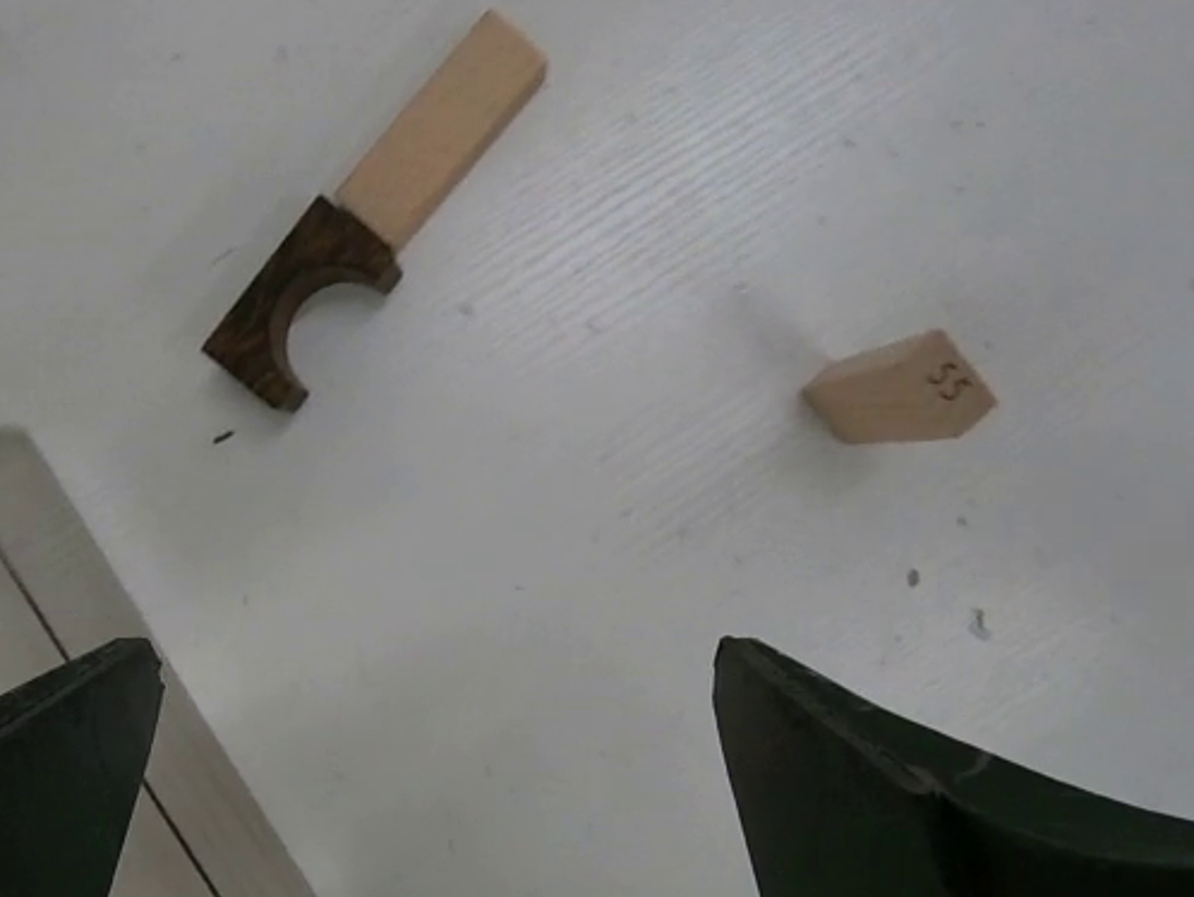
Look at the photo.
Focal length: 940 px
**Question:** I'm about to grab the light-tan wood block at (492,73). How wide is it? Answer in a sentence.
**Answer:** The true width of the light-tan wood block at (492,73) is 2.7 centimeters.

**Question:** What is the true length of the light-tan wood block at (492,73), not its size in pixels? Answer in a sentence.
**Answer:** The longest measurement of the light-tan wood block at (492,73) is around 7.4 centimeters.

